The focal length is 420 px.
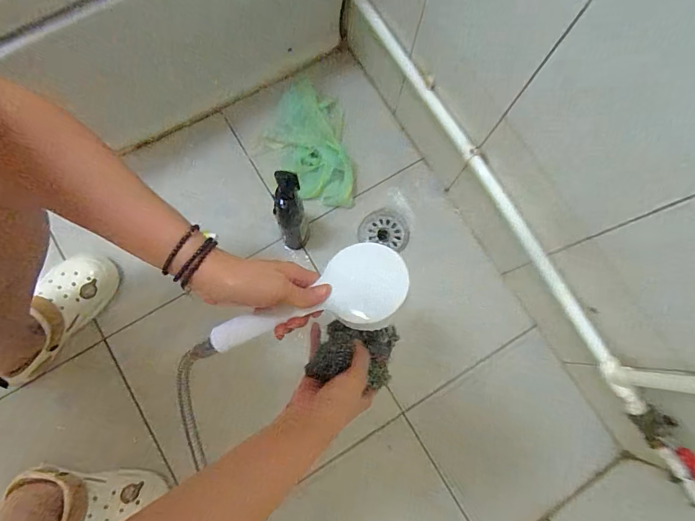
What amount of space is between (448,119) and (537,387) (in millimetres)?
509

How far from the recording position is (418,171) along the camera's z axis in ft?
2.75

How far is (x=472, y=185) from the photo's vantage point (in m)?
0.81

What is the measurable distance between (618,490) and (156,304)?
864 mm

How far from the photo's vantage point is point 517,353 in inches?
31.43

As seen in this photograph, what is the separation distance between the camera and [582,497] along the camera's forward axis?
721mm

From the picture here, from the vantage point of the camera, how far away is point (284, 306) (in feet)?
1.35

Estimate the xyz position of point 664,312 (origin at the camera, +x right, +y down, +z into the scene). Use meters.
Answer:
(0.376, 0.061, 0.502)

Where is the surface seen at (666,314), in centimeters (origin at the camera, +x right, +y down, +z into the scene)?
(37.8, 6.4, 50.1)

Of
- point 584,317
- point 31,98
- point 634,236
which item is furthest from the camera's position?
point 584,317

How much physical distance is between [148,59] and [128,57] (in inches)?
1.14

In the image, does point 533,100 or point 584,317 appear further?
point 584,317

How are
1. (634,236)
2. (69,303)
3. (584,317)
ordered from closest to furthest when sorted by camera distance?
(634,236), (584,317), (69,303)

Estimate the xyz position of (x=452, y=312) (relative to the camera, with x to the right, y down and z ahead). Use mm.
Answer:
(210, 103, 844)

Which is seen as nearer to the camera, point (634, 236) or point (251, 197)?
point (634, 236)

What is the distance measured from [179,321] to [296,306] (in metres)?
0.49

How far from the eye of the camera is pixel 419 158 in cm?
83.0

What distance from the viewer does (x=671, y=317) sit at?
49.6 centimetres

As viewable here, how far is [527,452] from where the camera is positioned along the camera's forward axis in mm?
769

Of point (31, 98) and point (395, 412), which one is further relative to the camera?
point (395, 412)

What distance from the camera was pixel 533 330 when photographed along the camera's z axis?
0.79 m

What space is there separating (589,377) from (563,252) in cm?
29.6

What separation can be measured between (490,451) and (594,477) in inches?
6.80
